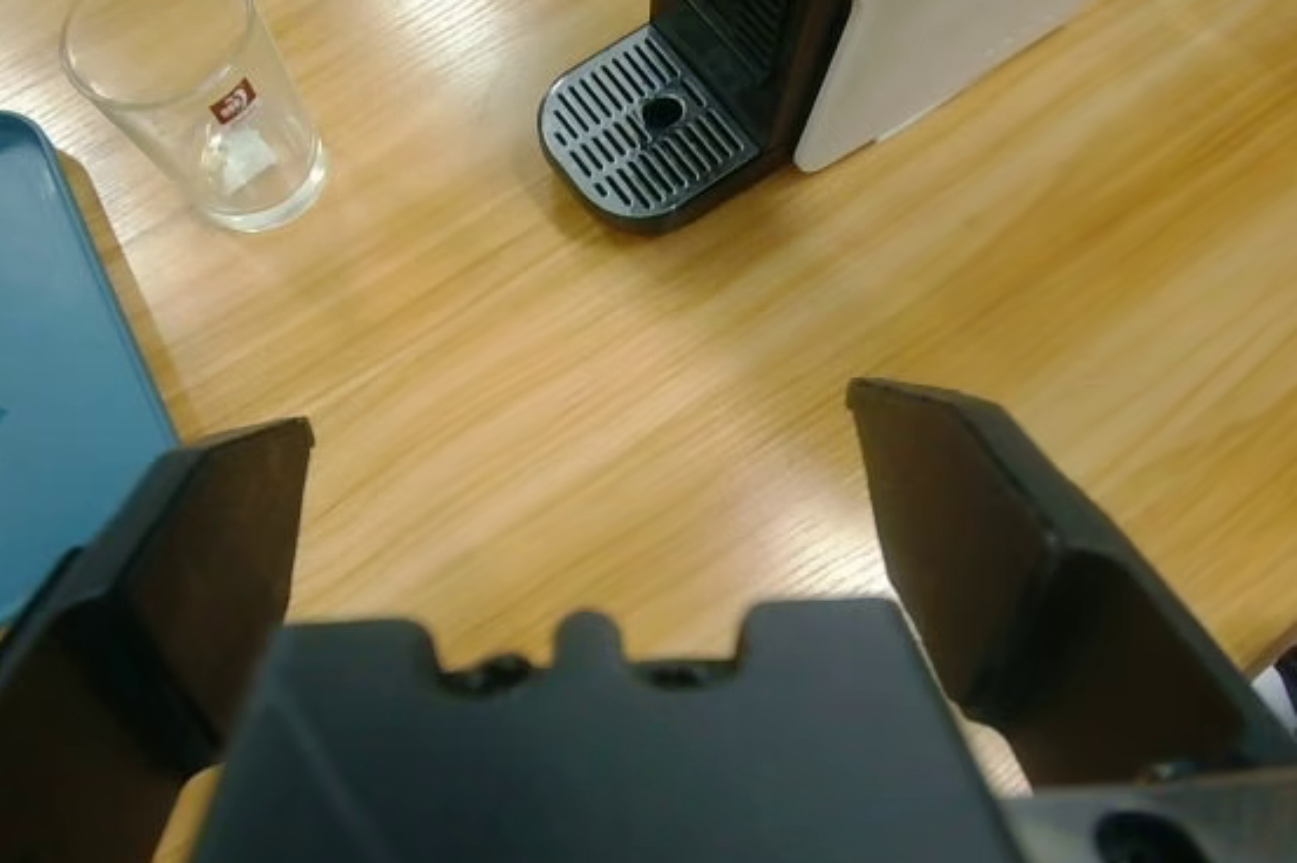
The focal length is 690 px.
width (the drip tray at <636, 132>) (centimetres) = 7.3
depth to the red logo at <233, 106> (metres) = 0.258
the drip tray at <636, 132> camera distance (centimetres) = 30.5
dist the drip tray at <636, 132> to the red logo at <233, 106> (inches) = 6.3
